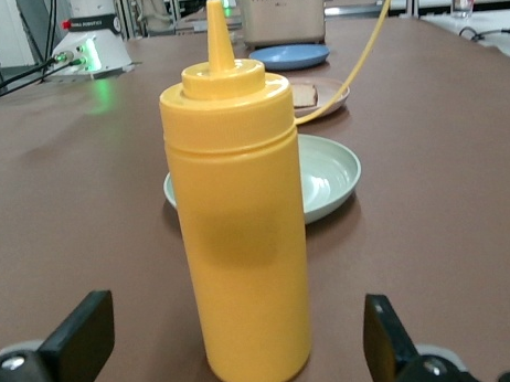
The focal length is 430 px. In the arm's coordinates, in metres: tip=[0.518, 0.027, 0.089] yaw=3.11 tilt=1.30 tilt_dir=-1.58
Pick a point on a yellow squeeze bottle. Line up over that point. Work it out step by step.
Yellow squeeze bottle: pixel (242, 234)
Where the gripper would land: below the picture
Offset right in the picture ≈ 0.000 m
Offset up in the picture ≈ 0.035 m
Picture right, in the arm's axes = (cos(yaw), sin(yaw)) = (cos(3.11), sin(3.11)) = (-1.000, 0.032)
Picture up, in the arm's axes = (-sin(yaw), cos(yaw)) = (-0.032, -1.000)
Move = offset right · picture right + offset up · picture up = 0.000 · (-1.000, 0.032) + 0.035 · (-0.032, -1.000) = (-0.001, -0.035) m
New position = tip + move = (0.518, 0.027) + (-0.001, -0.035) = (0.517, -0.008) m
Distance to move = √((-0.001)² + (-0.035)²) = 0.035 m
Lined up before moving (within 0.02 m)? 0.035 ≥ 0.02, so no
